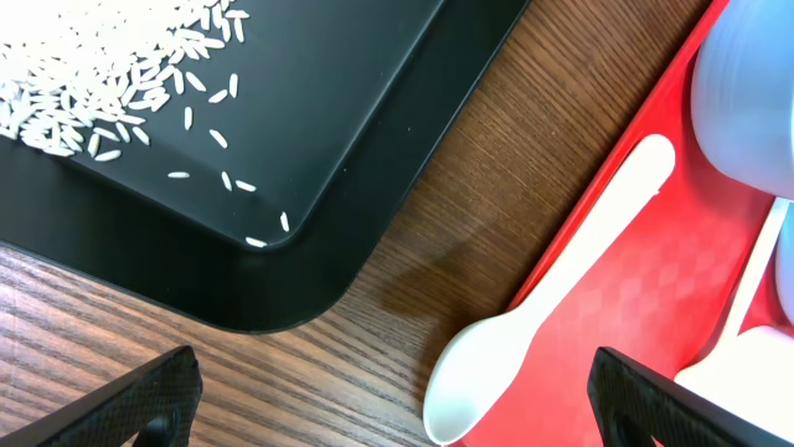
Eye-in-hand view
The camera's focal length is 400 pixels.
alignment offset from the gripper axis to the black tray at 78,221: 0.079 m to the left / 0.029 m up.
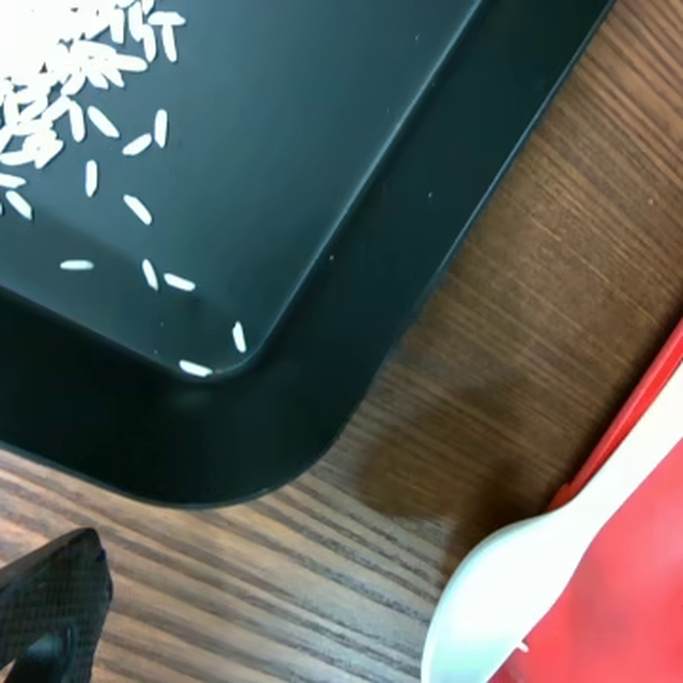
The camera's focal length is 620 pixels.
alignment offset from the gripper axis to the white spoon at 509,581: 0.024 m to the right / 0.045 m down.
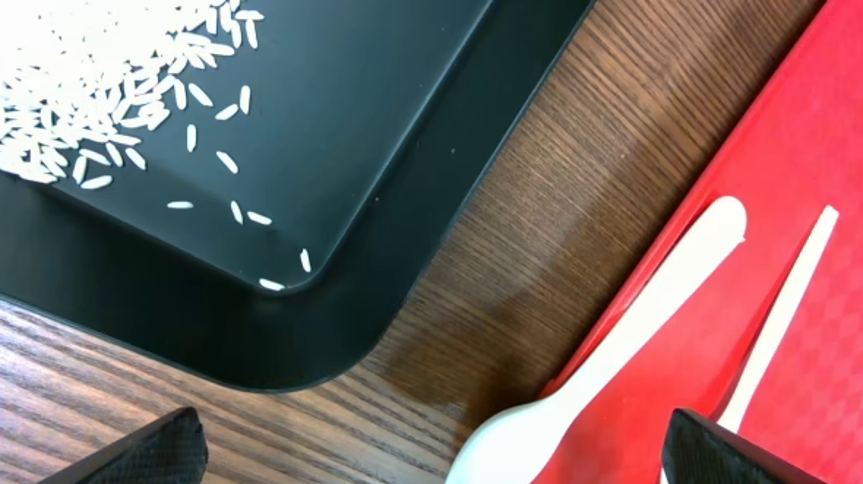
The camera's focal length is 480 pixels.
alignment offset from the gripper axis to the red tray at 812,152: 0.151 m to the right / 0.029 m up.
